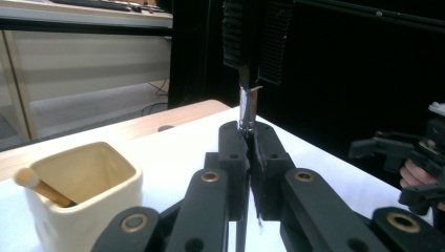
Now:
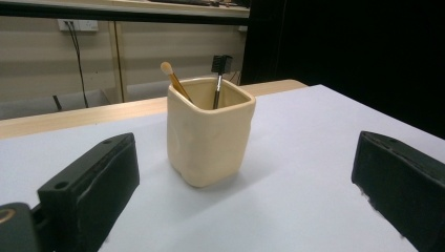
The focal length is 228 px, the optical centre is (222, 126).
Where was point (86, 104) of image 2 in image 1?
out of view
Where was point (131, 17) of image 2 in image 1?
[21, 25]
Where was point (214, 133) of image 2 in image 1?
[86, 229]
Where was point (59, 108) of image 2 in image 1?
out of view
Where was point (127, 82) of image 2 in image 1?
[30, 98]
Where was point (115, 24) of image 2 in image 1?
[3, 30]
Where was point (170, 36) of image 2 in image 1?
[84, 44]
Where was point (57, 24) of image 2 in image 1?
out of view
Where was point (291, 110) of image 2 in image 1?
[206, 143]
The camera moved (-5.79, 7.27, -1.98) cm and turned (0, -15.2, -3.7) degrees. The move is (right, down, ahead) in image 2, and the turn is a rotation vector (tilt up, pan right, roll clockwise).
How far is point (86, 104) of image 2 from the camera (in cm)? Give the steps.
In image 1: out of view, so can't triangulate
Estimated depth: about 157.2 cm
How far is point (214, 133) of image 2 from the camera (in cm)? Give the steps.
In image 1: (86, 229)
Lens distortion: small
Corrected for the turn = (86, 229) rotated by (0, 15.2, 3.7) degrees = (153, 211)
Shift in y = 211 - 133 = 78 px
Pixels from centre = 211 - 126 = 85 px
Depth = (focal length * move down - pixels from centre * move ahead) / shift = (228 * 7.27 - 85 * (-1.98)) / 78 = (1657.56 - (-168.3)) / 78 = 1825.86 / 78 = 23.4 cm
